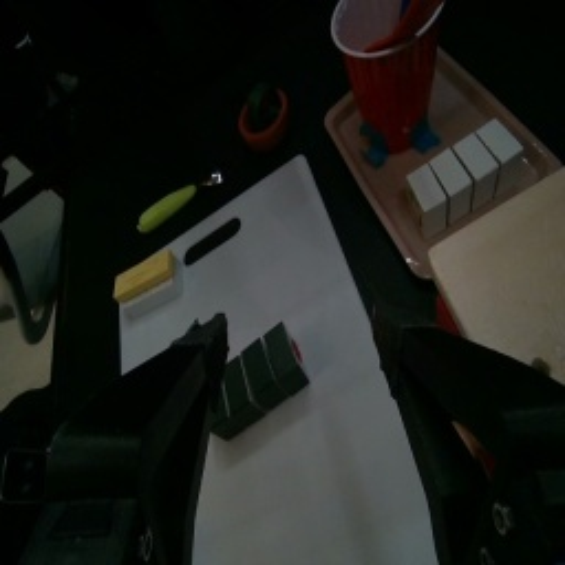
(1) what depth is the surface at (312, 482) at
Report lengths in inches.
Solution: 11.0 in, roughly.
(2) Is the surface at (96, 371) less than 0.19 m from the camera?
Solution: No
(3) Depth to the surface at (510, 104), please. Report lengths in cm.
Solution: Somewhere near 35.9 cm.
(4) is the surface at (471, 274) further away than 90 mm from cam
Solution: Yes
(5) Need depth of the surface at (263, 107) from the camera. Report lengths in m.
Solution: I'd say 0.439 m.
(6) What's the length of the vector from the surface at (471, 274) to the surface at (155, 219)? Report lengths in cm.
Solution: Best guess: 39.8 cm.
